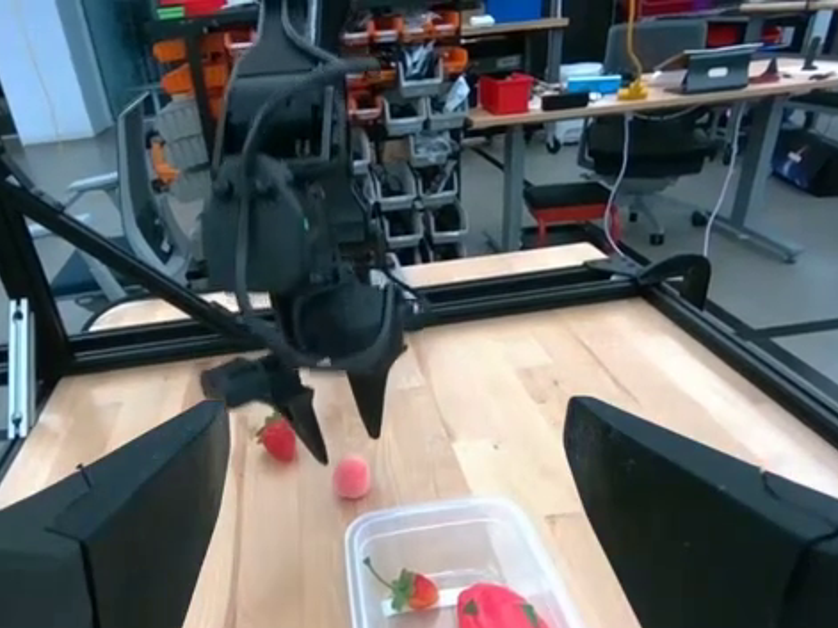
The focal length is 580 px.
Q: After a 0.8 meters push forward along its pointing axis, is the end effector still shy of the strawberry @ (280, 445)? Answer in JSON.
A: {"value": false}
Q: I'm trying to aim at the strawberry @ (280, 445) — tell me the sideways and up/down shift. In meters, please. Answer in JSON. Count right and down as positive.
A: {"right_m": -0.065, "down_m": 0.228}
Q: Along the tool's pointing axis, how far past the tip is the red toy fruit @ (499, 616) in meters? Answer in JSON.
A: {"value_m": 0.146}
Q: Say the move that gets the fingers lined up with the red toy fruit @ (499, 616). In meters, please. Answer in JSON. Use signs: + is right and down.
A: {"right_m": 0.078, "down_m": 0.210}
